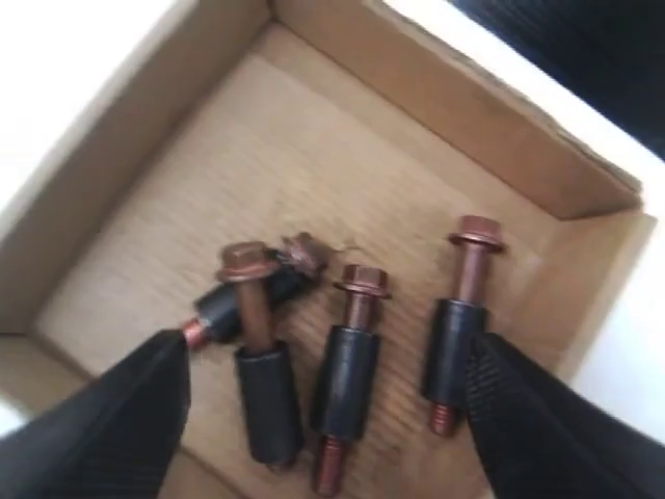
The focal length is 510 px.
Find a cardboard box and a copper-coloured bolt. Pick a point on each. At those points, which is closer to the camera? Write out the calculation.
Cardboard box: pixel (319, 116), depth ≈ 19.9 cm
Copper-coloured bolt: pixel (247, 262), depth ≈ 16.2 cm
Depths: 16.2 < 19.9
Closer: copper-coloured bolt
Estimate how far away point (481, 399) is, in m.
0.115
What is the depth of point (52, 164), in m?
0.148
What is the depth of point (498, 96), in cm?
16.3
